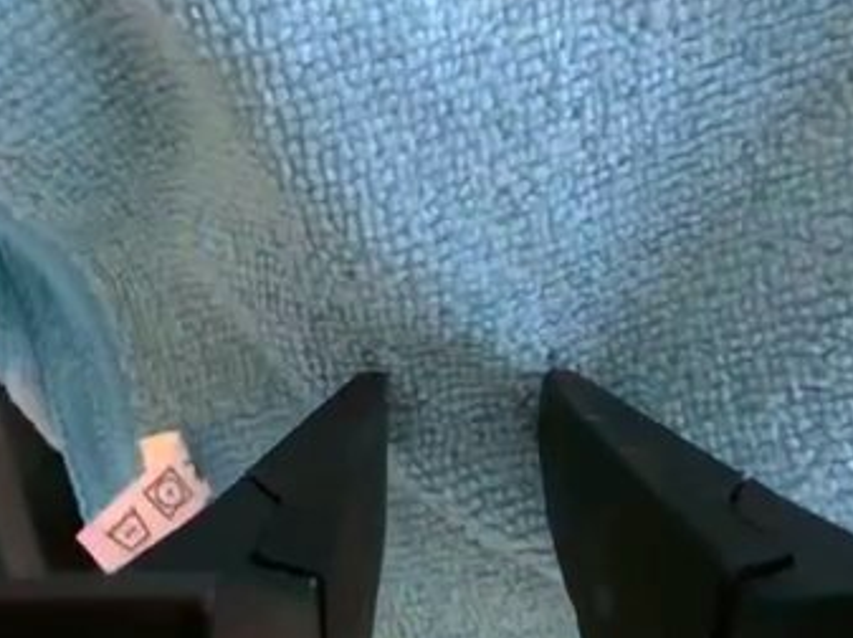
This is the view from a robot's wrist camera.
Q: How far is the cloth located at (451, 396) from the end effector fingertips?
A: I'd put it at 4 millimeters.
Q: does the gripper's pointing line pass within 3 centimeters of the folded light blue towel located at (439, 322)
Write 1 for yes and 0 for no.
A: 1
